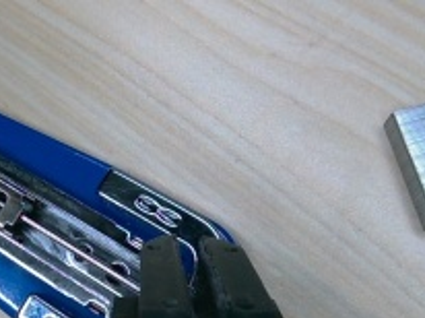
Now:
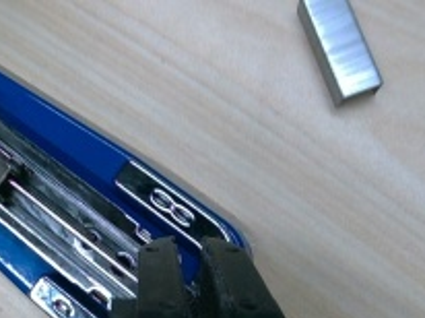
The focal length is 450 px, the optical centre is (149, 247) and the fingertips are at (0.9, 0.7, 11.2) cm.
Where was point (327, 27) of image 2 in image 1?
[420, 148]
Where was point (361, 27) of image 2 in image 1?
out of view
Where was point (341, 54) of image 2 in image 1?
out of view
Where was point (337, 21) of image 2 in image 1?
out of view
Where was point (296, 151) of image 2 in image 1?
[378, 274]
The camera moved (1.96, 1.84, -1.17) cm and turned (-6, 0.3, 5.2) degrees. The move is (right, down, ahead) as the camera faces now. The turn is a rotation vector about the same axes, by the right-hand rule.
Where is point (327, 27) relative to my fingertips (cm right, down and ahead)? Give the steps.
In image 1: (420, 148)
Lens distortion: small
With the camera's turn undone = (420, 148) rotated by (6, -0.3, -5.2) degrees = (413, 73)
Shift in x = 413 - 327 = 86 px
Pixels from centre = 413 - 149 = 264 px
Depth = (focal length × move right - pixels from centre × move ahead) / shift = (450 × 1.96 - 264 × (-1.17)) / 86 = (882 - (-308.88)) / 86 = 1190.88 / 86 = 13.8 cm
Right of the camera = (x - centre x) × depth / focal length = (327 - 149) × 13.8 / 450 = 5.5 cm
Down from the camera = (y - centre y) × depth / focal length = (27 - 247) × 13.8 / 450 = -6.7 cm
From the fingertips = (right, down, depth) - fingertips = (5.5, -6.7, 13.8) - (0.9, 0.7, 11.2) = (4.6, -7.4, 2.6) cm
Between the fingers? no
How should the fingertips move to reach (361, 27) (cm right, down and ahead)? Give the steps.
In image 1: out of view, so can't triangulate
Depth ≈ 14.2 cm
Right of the camera = (x - centre x) × depth / focal length = (361 - 149) × 14.2 / 450 = 6.7 cm
Down from the camera = (y - centre y) × depth / focal length = (27 - 247) × 14.2 / 450 = -6.9 cm
From the fingertips = (right, down, depth) - fingertips = (6.7, -6.9, 14.2) - (0.9, 0.7, 11.2) = (5.8, -7.6, 3.0) cm
Between the fingers? no
